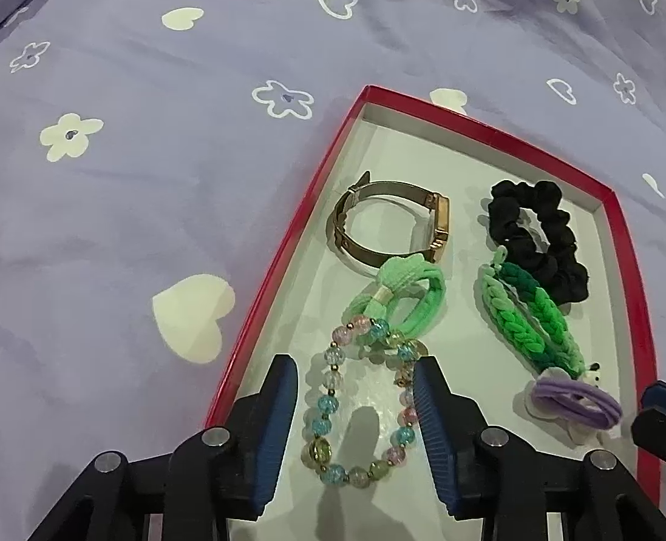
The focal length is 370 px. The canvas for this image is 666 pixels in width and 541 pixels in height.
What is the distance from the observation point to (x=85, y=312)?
0.466 ft

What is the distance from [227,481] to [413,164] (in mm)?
217

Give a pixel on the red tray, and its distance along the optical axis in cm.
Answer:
[624, 261], 20.5 cm

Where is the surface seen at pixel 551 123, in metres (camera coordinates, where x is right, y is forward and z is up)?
(0.201, 0.286, 0.138)

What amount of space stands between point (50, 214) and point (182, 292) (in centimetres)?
9.4

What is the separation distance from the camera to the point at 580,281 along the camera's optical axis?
0.623 ft

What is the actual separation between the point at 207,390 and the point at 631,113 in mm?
523

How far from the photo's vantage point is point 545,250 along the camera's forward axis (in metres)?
0.212

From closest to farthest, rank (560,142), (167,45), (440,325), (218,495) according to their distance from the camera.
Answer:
(218,495) → (440,325) → (167,45) → (560,142)

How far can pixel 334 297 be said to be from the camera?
17.4cm

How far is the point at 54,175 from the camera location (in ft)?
0.553

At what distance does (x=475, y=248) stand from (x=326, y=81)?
160 millimetres

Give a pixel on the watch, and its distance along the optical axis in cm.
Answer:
[390, 231], 20.5 cm

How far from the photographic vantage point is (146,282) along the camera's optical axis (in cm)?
15.6

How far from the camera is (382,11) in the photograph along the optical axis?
29.0 centimetres

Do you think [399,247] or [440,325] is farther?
[399,247]

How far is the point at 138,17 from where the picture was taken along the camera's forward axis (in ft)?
0.804

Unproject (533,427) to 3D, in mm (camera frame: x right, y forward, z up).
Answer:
(99, 156, -79)

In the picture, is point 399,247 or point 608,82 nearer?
point 399,247

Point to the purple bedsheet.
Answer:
[129, 146]
